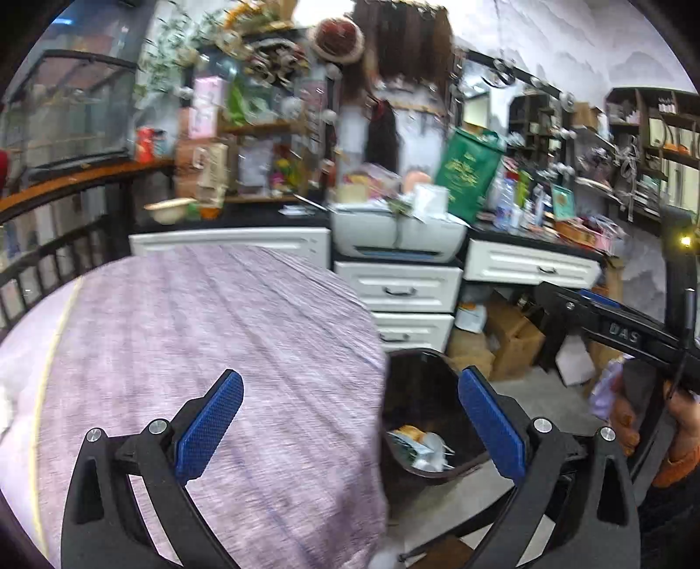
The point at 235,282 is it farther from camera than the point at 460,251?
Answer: Nope.
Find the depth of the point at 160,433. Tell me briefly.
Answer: Around 61 millimeters.
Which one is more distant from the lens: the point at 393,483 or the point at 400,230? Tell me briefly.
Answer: the point at 400,230
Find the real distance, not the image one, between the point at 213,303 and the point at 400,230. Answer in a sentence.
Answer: I get 555 millimeters.
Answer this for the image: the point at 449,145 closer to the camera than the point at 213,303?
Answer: Nope.
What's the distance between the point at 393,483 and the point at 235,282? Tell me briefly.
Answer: Close to 433 millimeters.
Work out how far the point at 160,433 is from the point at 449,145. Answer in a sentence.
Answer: I'd say 1037 millimeters.
